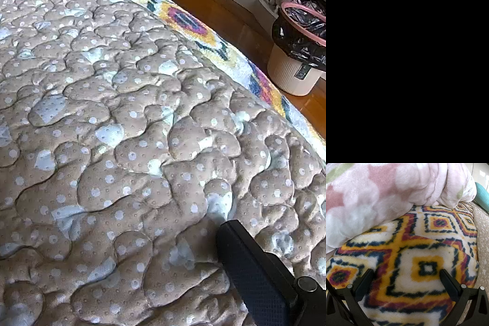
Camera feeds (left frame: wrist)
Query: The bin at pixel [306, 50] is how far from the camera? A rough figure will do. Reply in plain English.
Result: 80 cm or so.
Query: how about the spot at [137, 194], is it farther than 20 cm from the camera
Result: nope
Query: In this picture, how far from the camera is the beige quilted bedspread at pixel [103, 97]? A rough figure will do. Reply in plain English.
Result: That's 14 cm.
